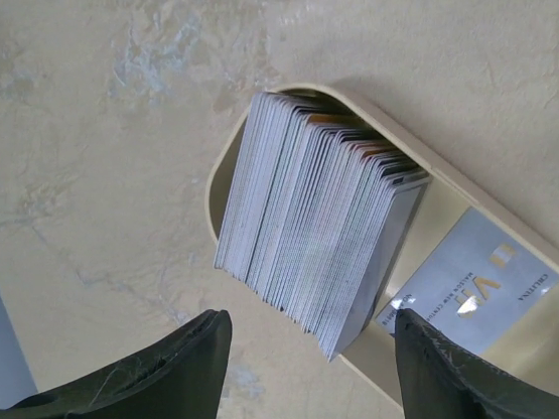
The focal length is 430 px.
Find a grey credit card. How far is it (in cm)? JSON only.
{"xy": [479, 281], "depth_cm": 21.7}
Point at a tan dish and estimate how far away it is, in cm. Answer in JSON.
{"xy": [545, 352], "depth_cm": 21.9}
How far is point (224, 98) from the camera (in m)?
0.244
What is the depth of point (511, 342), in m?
0.226
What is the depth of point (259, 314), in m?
0.279
